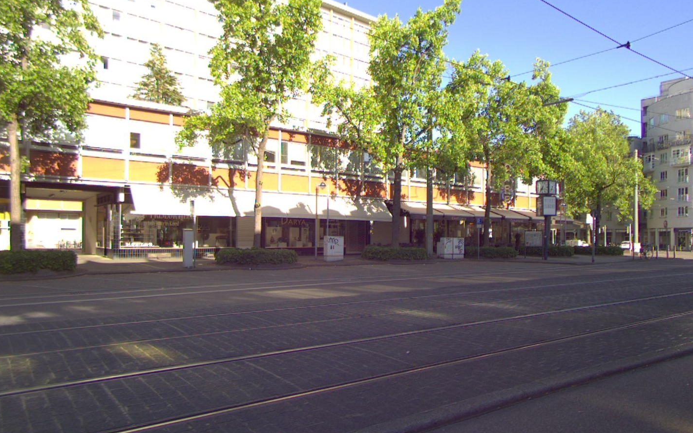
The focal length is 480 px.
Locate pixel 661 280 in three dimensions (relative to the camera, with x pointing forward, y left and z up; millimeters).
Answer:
(15964, -10053, -1974)

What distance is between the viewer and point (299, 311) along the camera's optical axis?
28.3ft

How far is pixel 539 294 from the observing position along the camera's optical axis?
11.6 m

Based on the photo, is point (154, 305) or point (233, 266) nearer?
point (154, 305)

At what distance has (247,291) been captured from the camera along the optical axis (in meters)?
12.6

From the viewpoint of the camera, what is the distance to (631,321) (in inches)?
321

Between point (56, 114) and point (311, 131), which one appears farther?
point (311, 131)

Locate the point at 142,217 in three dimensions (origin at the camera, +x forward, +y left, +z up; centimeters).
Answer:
(2929, 1269, -8)

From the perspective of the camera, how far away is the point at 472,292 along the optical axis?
1182cm

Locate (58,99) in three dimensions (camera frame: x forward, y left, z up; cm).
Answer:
(1674, 1030, 402)

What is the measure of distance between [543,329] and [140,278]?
13340 mm

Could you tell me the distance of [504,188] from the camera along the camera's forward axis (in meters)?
47.4

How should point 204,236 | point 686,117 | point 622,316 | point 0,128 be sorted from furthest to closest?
1. point 686,117
2. point 204,236
3. point 0,128
4. point 622,316

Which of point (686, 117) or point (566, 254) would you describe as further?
point (686, 117)

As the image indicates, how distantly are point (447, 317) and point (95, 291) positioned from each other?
9743 mm

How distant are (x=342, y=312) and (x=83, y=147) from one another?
65.7 ft

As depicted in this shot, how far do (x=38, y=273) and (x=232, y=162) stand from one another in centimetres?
1343

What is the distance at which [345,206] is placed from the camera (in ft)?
106

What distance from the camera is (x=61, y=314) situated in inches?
339

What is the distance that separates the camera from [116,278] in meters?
15.9

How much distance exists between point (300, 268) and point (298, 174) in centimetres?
1031

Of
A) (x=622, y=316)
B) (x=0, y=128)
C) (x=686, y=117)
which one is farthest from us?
(x=686, y=117)

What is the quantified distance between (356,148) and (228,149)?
991 cm
